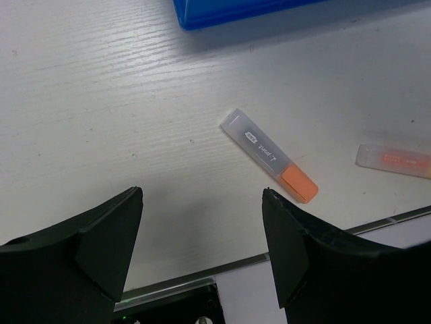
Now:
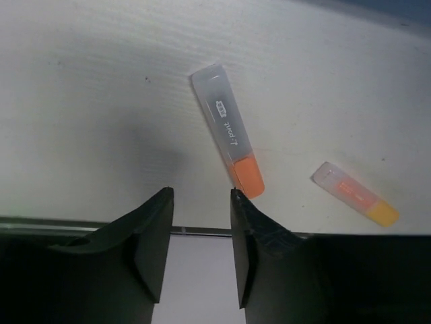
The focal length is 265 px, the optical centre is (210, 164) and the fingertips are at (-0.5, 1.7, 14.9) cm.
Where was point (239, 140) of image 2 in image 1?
[276, 155]
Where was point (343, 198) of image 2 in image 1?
[395, 169]
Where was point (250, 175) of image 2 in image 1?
[299, 180]
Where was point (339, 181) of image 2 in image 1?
[382, 155]
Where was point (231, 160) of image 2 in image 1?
[277, 173]
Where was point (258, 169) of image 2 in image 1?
[303, 173]
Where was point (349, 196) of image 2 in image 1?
[399, 165]
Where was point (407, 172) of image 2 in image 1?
out of view
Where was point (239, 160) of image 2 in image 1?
[284, 171]
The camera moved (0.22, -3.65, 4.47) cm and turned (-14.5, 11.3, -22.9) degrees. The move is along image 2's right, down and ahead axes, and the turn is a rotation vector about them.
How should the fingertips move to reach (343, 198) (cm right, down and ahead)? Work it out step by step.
Same point in image 1: (395, 169)
Lens distortion: small
Corrected for the turn = (395, 169) rotated by (14.5, -11.3, 22.9) degrees = (324, 161)
Disparity in y = 161 − 198 = -37 px
Pixels from centre = 161 − 164 = -3 px
Depth = (focal length × move down − pixels from centre × move ahead) ÷ disparity = (265 × (-3.65) − (-3) × 4.47) ÷ (-37) = (-967.25 − (-13.41)) ÷ (-37) = -953.84 ÷ (-37) = 25.8 cm
Right of the camera ≈ 13.1 cm
Down from the camera ≈ 3.3 cm
From the fingertips = (right, down, depth) − fingertips = (13.1, 3.3, 25.8) − (-0.5, 1.7, 14.9) = (13.6, 1.6, 10.9) cm
Between the fingers? no
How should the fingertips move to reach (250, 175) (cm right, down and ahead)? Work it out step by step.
Same point in image 1: (299, 180)
Lens distortion: small
Corrected for the turn = (299, 180) rotated by (14.5, -11.3, 22.9) degrees = (245, 137)
Disparity in y = 137 − 175 = -38 px
Pixels from centre = 137 − 164 = -27 px
Depth = (focal length × move down − pixels from centre × move ahead) ÷ disparity = (265 × (-3.65) − (-27) × 4.47) ÷ (-38) = (-967.25 − (-120.69)) ÷ (-38) = -846.56 ÷ (-38) = 22.3 cm
Right of the camera = (x − centre x) × depth ÷ focal length = (250 − 210) × 22.3 ÷ 265 = 3.4 cm
Down from the camera = (y − centre y) × depth ÷ focal length = (175 − 164) × 22.3 ÷ 265 = 0.9 cm
From the fingertips = (right, down, depth) − fingertips = (3.4, 0.9, 22.3) − (-0.5, 1.7, 14.9) = (3.9, -0.8, 7.4) cm
Between the fingers? no
